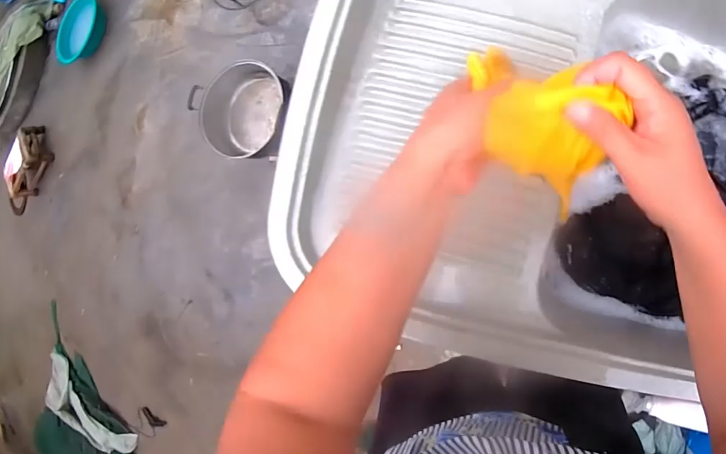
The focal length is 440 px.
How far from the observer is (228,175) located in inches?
66.99

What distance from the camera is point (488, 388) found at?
727 mm

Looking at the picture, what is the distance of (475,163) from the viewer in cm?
34.8

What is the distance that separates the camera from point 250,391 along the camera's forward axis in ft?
0.979

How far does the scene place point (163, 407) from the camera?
1.873 metres

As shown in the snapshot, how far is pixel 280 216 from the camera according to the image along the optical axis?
511 millimetres

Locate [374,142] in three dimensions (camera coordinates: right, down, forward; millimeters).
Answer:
(11, -100, 524)

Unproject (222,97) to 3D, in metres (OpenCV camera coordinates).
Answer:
(-0.565, -0.486, 1.609)

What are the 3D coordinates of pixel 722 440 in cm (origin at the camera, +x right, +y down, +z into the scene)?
(28.0, 18.2, 24.0)

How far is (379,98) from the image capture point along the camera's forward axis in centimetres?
51.8

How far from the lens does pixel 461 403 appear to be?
0.749 m

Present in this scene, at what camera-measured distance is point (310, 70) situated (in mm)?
477
